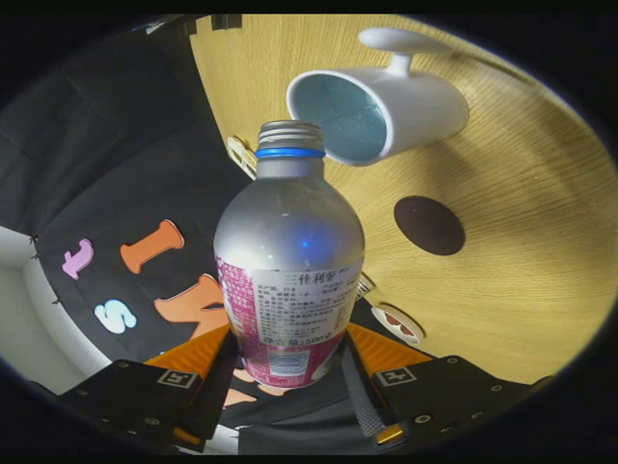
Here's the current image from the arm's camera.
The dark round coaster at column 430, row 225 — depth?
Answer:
0.204 m
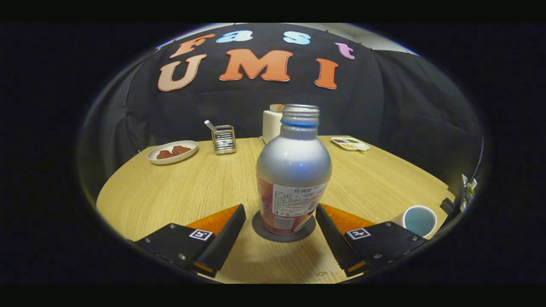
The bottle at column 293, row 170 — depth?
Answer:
0.088 m
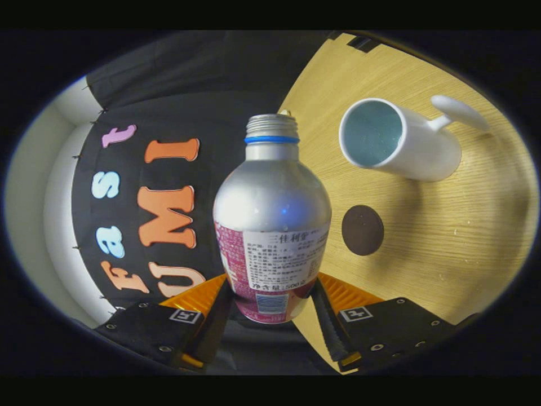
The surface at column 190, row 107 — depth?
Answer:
0.546 m
